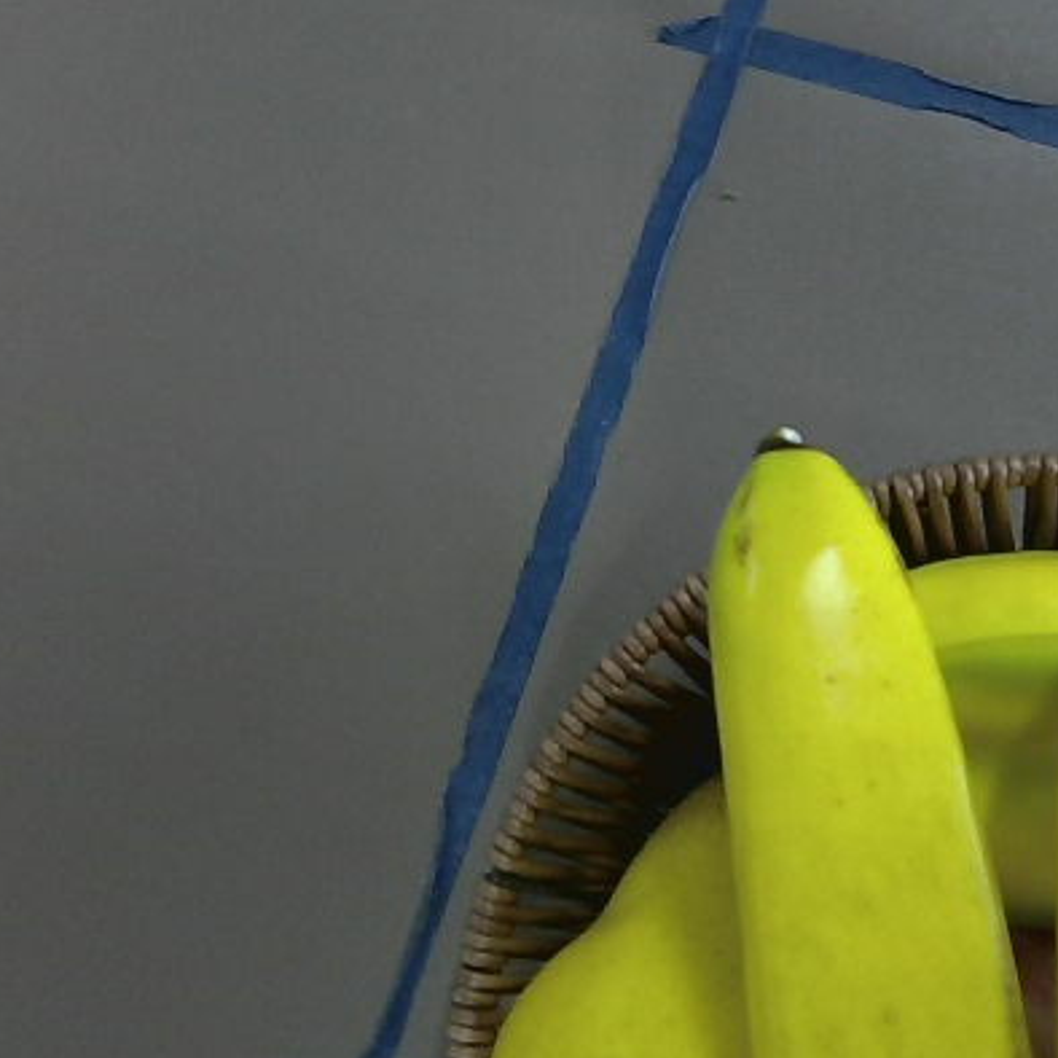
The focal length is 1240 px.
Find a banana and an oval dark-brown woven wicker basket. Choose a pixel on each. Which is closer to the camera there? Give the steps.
Banana: at (887, 1032), depth: about 17.1 cm
Oval dark-brown woven wicker basket: at (629, 745), depth: about 24.9 cm
Compare the depths: 17.1 < 24.9
Closer to the camera: banana
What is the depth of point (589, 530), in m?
0.291
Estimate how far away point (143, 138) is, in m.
0.316
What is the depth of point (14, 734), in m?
0.300
